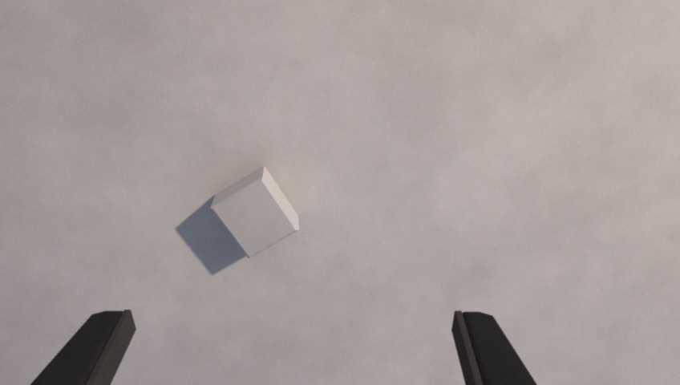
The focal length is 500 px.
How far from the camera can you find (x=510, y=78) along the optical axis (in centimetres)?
27.3

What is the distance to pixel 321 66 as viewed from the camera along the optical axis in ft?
0.85

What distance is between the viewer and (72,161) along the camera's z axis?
265mm

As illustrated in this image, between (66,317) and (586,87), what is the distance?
329 mm

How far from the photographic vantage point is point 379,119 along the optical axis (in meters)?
0.27

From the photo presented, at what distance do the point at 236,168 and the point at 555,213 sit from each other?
19.3cm

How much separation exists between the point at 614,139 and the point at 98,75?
28.7cm

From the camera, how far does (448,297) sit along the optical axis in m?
0.32

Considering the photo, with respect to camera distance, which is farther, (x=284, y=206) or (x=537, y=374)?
(x=537, y=374)

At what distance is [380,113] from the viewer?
27.2 cm

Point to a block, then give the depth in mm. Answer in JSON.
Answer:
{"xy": [255, 212], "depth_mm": 261}

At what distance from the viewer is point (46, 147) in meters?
0.26

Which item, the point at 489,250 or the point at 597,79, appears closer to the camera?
the point at 597,79

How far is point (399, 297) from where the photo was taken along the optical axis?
31.5 cm

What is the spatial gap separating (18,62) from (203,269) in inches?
5.62

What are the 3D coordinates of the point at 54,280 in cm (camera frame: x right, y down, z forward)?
(-16.5, 5.1, 28.7)

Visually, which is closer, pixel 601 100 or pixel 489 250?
pixel 601 100

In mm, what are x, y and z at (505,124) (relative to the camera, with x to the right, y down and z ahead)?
(94, -38, 282)
